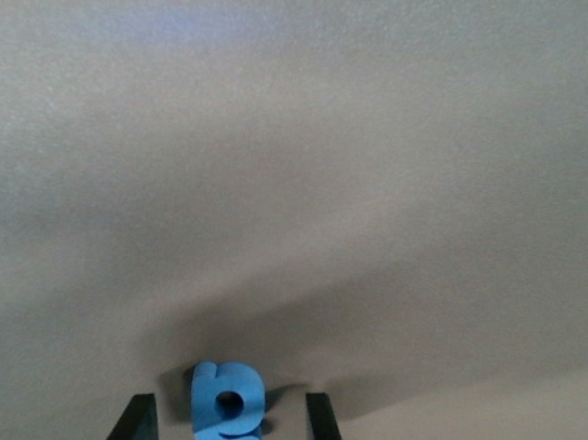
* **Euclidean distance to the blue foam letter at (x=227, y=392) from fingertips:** 1 centimetre
